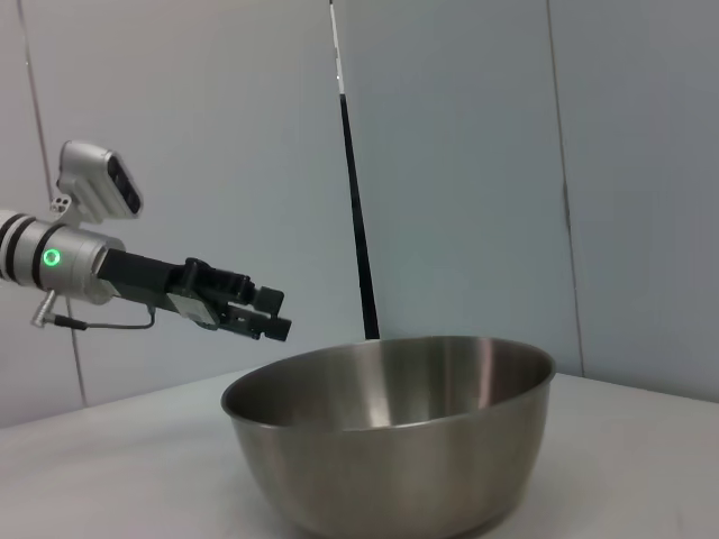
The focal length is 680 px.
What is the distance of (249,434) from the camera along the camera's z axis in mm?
393

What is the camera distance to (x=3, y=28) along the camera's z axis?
2.491 feet

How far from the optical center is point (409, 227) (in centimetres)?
93.5

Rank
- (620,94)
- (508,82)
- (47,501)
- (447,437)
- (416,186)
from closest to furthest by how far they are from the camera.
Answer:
1. (447,437)
2. (47,501)
3. (620,94)
4. (508,82)
5. (416,186)

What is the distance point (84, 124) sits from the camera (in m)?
0.81

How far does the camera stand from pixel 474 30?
0.76 meters

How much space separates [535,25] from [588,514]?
1.573 ft

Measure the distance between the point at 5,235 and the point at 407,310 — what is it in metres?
0.56

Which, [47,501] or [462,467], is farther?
[47,501]

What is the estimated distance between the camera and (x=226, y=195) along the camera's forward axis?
915 millimetres

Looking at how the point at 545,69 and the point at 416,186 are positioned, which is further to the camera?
the point at 416,186

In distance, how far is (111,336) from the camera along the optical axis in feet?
2.77

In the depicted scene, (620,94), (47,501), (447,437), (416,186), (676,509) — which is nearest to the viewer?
(447,437)

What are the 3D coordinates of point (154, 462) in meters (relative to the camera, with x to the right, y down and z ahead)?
(-0.188, 0.169, 0.607)

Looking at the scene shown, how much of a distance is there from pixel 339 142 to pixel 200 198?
230mm

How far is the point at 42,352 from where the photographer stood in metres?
0.80

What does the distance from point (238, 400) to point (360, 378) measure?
0.13 metres

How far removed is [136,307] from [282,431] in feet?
1.79

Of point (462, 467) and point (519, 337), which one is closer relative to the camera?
point (462, 467)

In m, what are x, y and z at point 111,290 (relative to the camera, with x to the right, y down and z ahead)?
(-0.210, 0.016, 0.563)

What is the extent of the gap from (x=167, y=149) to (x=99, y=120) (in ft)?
0.28

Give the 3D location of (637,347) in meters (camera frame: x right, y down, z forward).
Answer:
(0.263, 0.074, 0.665)

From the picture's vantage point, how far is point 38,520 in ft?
1.66
